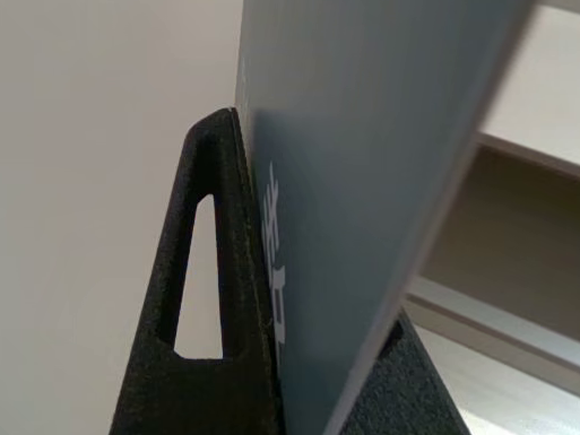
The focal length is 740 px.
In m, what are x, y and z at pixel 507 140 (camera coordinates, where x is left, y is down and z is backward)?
(-0.281, -0.103, -1.020)

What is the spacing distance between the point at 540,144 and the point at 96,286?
2.100ft

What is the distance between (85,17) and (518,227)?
1.079m

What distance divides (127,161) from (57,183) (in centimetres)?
10.0

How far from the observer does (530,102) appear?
1.080 metres

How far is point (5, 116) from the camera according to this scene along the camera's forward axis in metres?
0.442

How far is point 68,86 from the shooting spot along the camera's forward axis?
0.497m

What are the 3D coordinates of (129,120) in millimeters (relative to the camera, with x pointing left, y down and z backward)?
(136, -81, -599)

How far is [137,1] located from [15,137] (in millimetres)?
153

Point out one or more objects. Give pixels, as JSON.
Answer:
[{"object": "sign", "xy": [394, 34]}]

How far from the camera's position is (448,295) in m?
1.262

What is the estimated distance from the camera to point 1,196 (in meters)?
0.467

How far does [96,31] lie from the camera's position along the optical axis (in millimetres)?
506

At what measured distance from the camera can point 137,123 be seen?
2.015 ft

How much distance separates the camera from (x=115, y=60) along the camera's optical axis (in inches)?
21.41
